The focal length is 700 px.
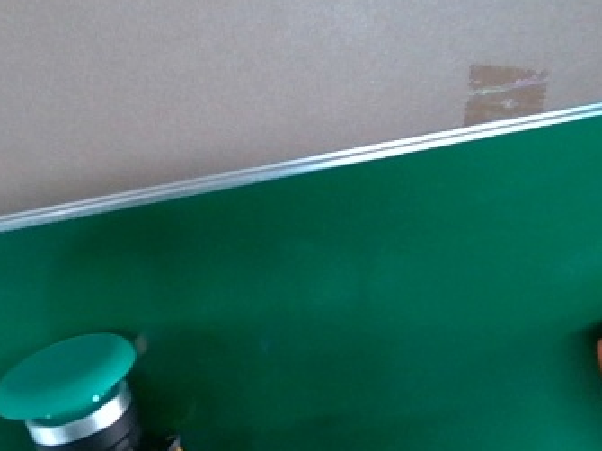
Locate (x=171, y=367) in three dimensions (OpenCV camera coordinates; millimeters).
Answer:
(-39, 42, 206)

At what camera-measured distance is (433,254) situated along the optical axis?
0.20 meters

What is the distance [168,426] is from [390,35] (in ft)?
0.52

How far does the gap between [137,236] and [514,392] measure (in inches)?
4.81

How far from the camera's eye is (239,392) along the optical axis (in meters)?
0.21

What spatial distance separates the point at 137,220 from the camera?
0.20 meters

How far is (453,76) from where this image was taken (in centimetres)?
26.0

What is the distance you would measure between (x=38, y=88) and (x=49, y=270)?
9.0 centimetres

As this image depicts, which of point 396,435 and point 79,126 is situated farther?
point 79,126

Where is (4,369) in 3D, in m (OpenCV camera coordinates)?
(-0.089, 0.043, 0.205)

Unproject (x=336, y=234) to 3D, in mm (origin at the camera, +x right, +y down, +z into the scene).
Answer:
(10, 3, 199)

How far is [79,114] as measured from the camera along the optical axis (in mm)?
260

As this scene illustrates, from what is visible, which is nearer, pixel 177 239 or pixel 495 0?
pixel 177 239

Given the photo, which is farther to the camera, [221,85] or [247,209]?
[221,85]

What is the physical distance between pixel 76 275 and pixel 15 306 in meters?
0.02

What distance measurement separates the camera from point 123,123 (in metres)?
0.26

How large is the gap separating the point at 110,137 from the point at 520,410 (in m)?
0.17

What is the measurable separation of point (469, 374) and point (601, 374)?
4.0 cm

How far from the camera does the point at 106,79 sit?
258mm

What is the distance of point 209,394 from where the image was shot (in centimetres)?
20.8

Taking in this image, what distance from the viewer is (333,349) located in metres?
0.21
